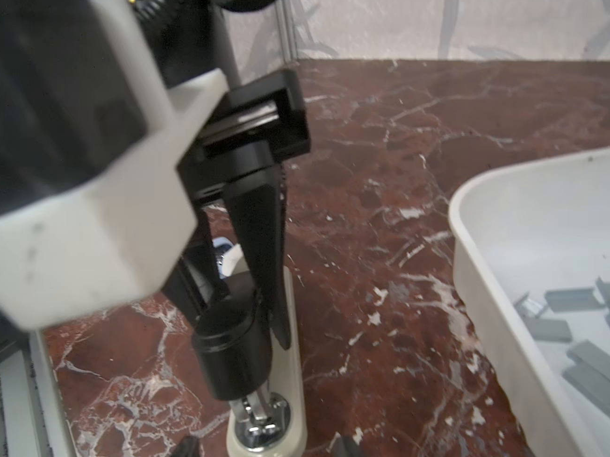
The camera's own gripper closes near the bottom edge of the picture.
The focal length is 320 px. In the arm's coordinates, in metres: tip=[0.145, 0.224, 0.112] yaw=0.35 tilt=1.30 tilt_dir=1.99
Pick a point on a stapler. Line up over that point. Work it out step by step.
Stapler: pixel (265, 444)
Where the gripper would land: (258, 450)
Error right in the image ≈ -0.009 m (measured in the arm's xy plane; from this camera angle, the point appears right of the landing spot)
Error up in the image ≈ 0.017 m
Image right, in the arm's axes = (cos(yaw), sin(yaw)) = (cos(0.35), sin(0.35)) = (0.939, 0.343)
Image up, in the arm's axes = (-sin(yaw), cos(yaw)) = (-0.343, 0.939)
Move = error right × image right + error up × image up = -0.009 × (0.939, 0.343) + 0.017 × (-0.343, 0.939) = (-0.014, 0.013) m
Target = tip + move = (0.145, 0.224) + (-0.014, 0.013) = (0.131, 0.237) m
Distance to move = √((-0.014)² + 0.013²) = 0.019 m
Lined up already (within 0.02 m)? 0.019 < 0.02, so yes
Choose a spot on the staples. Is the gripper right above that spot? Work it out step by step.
Staples: pixel (604, 364)
Where the gripper would land: (258, 450)
Error right in the image ≈ 0.170 m
Error up in the image ≈ 0.058 m
Image right, in the arm's axes = (cos(yaw), sin(yaw)) = (cos(0.35), sin(0.35)) = (0.939, 0.343)
Image up, in the arm's axes = (-sin(yaw), cos(yaw)) = (-0.343, 0.939)
Move = error right × image right + error up × image up = 0.170 × (0.939, 0.343) + 0.058 × (-0.343, 0.939) = (0.140, 0.113) m
Target = tip + move = (0.145, 0.224) + (0.140, 0.113) = (0.285, 0.337) m
Distance to move = √(0.140² + 0.113²) = 0.180 m
Lined up (within 0.02 m)? 0.180 ≥ 0.02, so no
